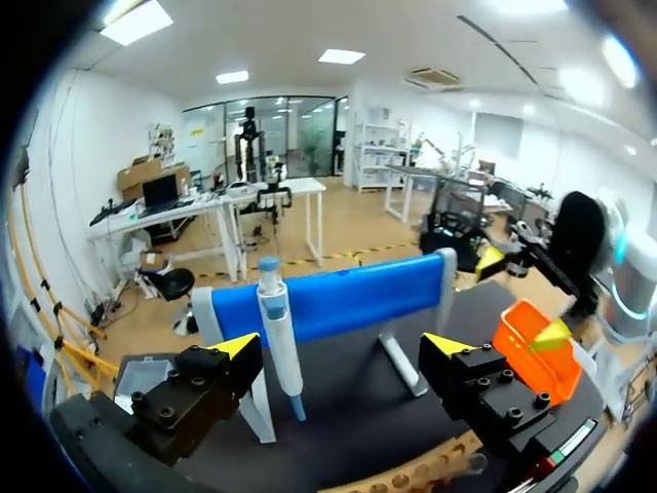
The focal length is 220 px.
Work out which of the blue-topped stand seen at x=339, y=297 and the spot at x=333, y=186 is closer to the camera. Answer: the blue-topped stand seen at x=339, y=297
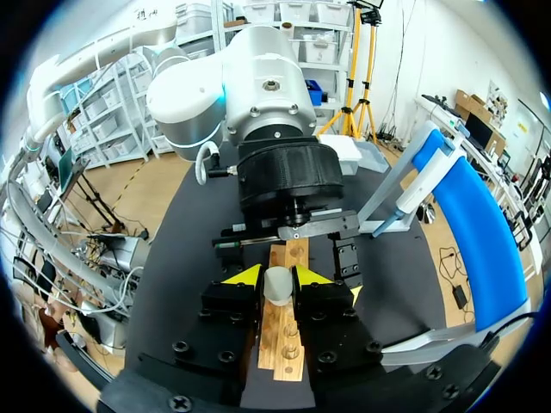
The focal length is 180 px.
Work out which of the spot at x=138, y=158 and the rack seen at x=284, y=345 is closer to the camera. Answer: the rack seen at x=284, y=345
